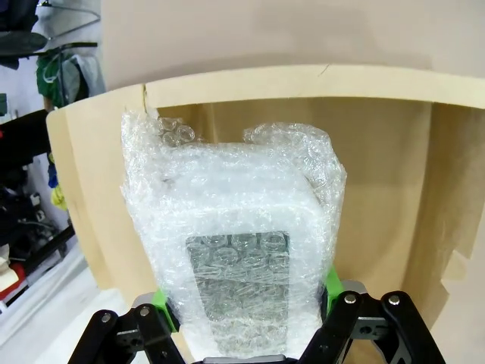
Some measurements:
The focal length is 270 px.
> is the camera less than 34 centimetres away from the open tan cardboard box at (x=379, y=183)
yes
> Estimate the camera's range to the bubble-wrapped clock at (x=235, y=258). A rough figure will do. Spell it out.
eleven centimetres
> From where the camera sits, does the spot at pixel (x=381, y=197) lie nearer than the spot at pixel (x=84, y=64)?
yes
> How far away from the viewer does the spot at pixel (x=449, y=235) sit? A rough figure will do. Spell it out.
fifteen centimetres
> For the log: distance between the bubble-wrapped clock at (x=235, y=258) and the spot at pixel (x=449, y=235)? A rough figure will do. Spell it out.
fourteen centimetres
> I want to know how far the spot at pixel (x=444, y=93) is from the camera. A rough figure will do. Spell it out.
nine centimetres
